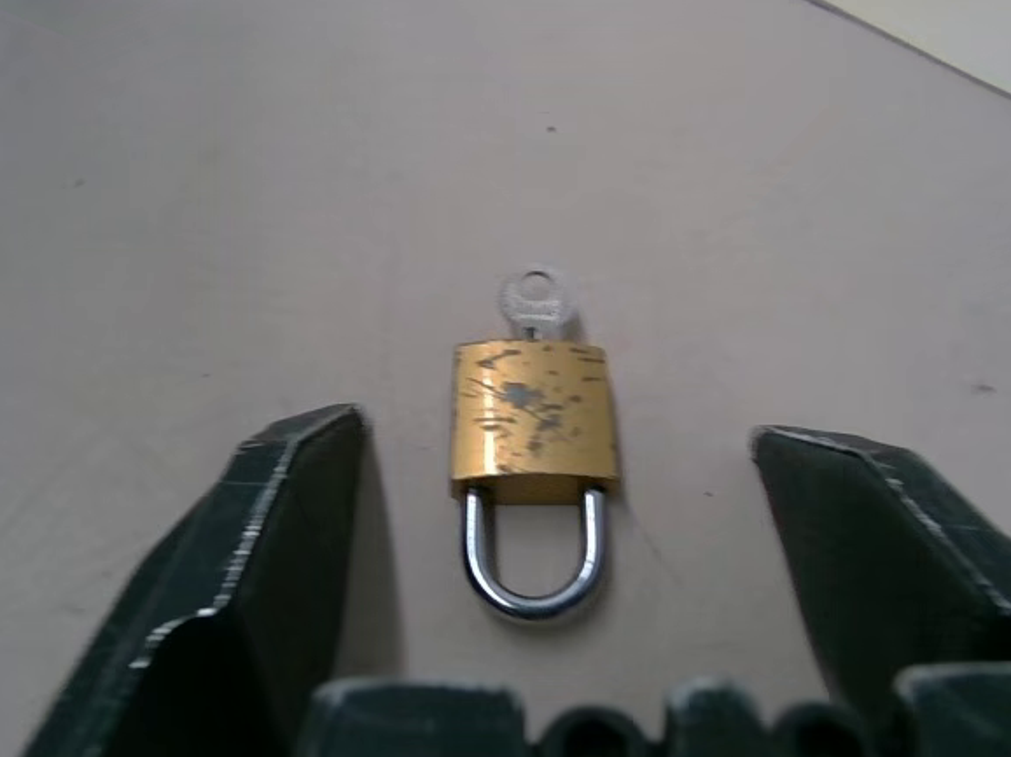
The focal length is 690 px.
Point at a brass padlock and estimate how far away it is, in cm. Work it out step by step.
Position in the image: (534, 416)
Edge pixels: (452, 444), (614, 444)
Size in pixels = 614 - 452 = 162 px
Actual size ≈ 2.3 cm
Depth = focal length × actual size / size in pixels = 690 × 2.3 / 162 = 9.8 cm
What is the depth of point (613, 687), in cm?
8.7
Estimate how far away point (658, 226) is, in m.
0.13
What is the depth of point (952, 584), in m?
0.06
